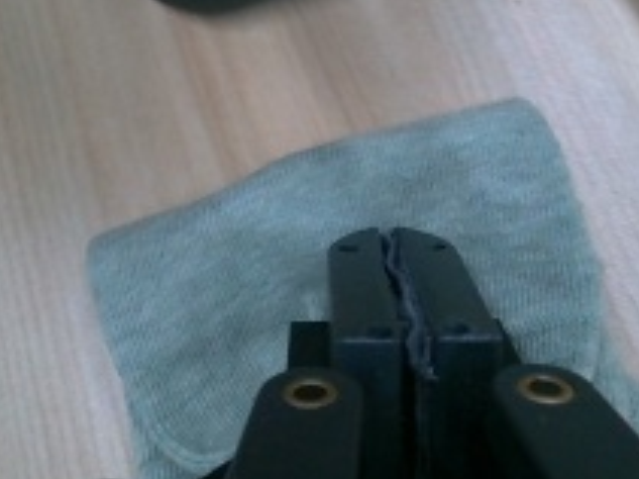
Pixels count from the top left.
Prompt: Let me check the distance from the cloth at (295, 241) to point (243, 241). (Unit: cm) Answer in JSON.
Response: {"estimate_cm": 1.0}

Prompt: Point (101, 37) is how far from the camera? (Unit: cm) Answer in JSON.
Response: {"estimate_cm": 15.1}

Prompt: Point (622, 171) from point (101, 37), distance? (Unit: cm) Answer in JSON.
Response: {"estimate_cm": 11.6}

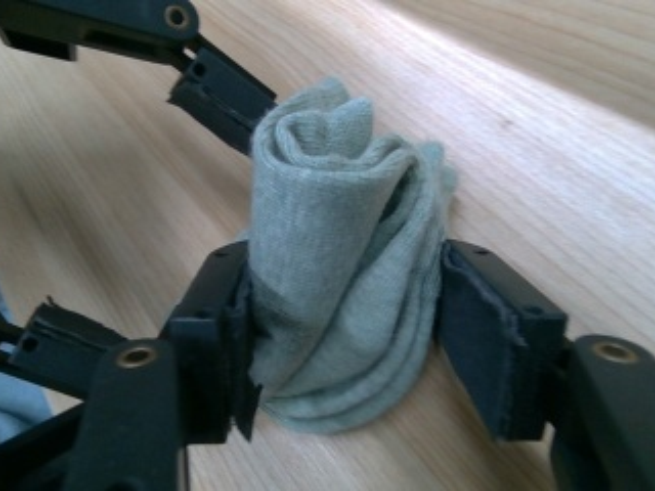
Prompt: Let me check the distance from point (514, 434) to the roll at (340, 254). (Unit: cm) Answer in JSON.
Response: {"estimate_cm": 3.9}

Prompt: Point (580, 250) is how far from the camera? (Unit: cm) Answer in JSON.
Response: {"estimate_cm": 10.5}

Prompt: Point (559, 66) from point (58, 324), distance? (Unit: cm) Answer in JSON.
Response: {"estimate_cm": 13.5}

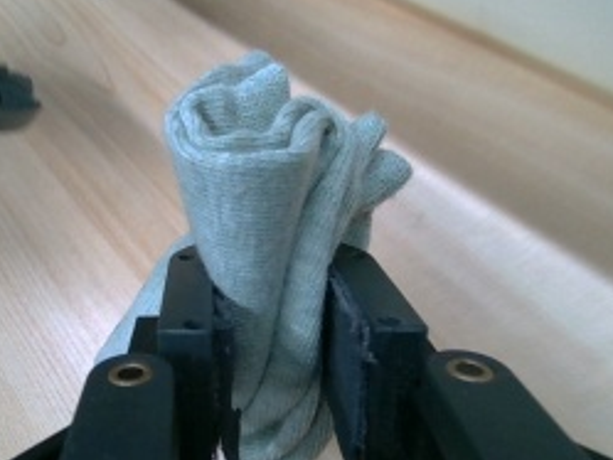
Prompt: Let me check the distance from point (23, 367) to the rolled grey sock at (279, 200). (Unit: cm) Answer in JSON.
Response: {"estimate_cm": 15.9}

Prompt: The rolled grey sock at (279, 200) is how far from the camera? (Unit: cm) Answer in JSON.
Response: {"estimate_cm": 7.7}

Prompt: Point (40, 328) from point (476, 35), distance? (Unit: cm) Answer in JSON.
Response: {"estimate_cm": 18.5}

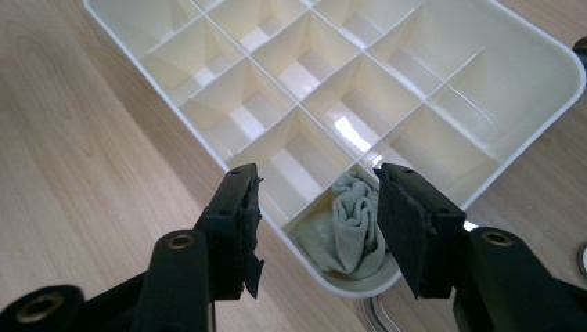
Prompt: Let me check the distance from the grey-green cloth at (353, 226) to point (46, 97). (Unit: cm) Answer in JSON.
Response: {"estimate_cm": 31.5}

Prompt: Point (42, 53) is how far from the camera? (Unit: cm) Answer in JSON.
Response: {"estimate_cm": 30.7}

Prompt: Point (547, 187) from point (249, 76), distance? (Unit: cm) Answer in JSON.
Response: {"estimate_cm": 24.5}

